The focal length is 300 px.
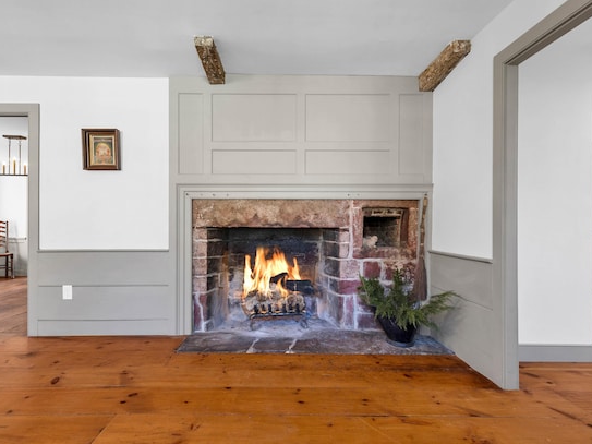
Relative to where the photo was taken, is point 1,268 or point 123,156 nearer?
point 123,156

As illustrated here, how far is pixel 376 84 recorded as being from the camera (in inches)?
107

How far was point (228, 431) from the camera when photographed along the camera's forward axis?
1442 millimetres

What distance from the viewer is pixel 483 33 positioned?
2106mm

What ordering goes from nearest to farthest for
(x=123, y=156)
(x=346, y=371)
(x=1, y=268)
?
(x=346, y=371), (x=123, y=156), (x=1, y=268)

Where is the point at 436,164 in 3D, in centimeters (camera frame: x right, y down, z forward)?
(121, -50, 269)

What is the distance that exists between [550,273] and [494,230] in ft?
2.35

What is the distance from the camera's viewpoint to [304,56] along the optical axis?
93.9 inches

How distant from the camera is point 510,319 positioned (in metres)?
1.91

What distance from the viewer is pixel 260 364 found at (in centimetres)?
213

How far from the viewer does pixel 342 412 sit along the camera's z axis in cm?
160

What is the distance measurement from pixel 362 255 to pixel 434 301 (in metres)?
0.68

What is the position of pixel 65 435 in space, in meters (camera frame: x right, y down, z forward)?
(-1.08, 1.01, 1.38)

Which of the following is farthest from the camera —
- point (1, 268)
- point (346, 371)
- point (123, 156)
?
point (1, 268)

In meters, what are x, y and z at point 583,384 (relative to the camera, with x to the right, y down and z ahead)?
(1.79, 1.01, 1.96)

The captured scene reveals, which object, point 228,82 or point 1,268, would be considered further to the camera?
point 1,268

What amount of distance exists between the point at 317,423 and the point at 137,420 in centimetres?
91

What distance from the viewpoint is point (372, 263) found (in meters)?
2.77

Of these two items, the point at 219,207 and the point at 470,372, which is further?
the point at 219,207

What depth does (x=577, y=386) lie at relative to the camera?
194cm

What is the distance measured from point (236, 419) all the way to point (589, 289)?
2.57m

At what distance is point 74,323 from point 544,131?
159 inches

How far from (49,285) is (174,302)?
3.63 feet
